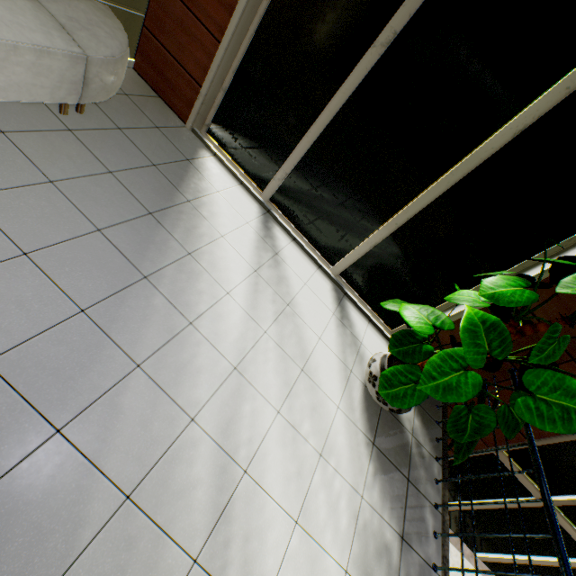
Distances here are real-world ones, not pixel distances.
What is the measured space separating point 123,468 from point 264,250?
234 centimetres

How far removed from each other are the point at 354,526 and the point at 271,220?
3.19m

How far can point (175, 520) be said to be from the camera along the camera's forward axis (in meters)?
1.58

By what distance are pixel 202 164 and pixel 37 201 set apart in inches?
73.2

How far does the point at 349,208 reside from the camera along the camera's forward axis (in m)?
3.51

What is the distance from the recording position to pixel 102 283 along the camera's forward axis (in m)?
2.02

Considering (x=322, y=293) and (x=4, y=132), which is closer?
(x=4, y=132)

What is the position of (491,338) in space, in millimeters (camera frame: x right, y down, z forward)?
(1438, 359, 2031)

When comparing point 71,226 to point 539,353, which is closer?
point 539,353

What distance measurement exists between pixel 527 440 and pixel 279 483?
235 centimetres

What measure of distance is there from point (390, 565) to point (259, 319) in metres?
2.17

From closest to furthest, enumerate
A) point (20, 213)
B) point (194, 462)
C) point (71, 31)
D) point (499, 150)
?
point (194, 462) → point (20, 213) → point (71, 31) → point (499, 150)

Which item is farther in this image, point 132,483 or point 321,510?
point 321,510

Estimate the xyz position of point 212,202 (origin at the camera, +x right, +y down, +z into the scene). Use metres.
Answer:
(-0.84, -0.95, 3.23)

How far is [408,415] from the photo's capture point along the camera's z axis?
334 cm

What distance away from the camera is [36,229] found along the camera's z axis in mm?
1943

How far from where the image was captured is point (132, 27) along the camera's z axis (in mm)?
3299

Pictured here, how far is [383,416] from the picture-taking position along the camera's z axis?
3072mm

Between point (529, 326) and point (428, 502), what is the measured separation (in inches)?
76.8

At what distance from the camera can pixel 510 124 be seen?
8.27ft

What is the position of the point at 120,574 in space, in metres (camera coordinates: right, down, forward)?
(-0.79, 1.35, 1.36)

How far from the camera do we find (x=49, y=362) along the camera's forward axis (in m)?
1.61

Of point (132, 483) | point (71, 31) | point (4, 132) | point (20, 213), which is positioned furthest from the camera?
point (71, 31)
